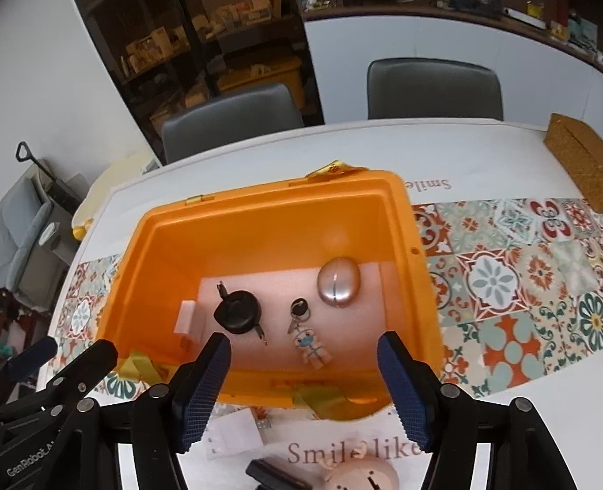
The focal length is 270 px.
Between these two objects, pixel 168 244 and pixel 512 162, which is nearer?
pixel 168 244

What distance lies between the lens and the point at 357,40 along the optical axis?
76.6 centimetres

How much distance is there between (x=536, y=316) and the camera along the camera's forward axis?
0.254 m

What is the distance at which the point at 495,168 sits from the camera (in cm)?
42.7

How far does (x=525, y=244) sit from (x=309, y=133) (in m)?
0.499

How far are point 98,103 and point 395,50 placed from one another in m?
1.616

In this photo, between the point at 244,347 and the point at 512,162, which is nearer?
the point at 244,347

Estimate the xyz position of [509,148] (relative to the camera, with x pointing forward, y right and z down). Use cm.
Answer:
(45.8, 46.8, -23.2)

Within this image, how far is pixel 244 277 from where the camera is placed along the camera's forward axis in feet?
1.225

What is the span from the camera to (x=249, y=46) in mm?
1179

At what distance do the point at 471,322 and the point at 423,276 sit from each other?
17.5cm

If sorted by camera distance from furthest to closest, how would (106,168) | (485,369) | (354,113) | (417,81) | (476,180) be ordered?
(106,168) > (354,113) > (417,81) > (476,180) > (485,369)

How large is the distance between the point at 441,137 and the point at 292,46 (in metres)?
1.150

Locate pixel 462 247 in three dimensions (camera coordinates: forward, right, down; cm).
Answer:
(34.3, 23.1, -0.1)

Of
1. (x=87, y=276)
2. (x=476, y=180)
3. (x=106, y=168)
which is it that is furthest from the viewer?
(x=106, y=168)

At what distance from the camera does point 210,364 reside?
0.093 meters

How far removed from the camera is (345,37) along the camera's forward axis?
75.8 centimetres

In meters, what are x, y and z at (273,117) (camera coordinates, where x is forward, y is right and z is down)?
(0.614, -0.069, -0.314)

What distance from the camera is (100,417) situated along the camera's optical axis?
0.060 m

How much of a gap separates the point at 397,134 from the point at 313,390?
1.835 ft

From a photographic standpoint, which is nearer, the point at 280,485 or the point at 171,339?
the point at 280,485

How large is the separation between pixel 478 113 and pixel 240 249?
679mm

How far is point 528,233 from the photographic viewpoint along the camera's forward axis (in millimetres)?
327
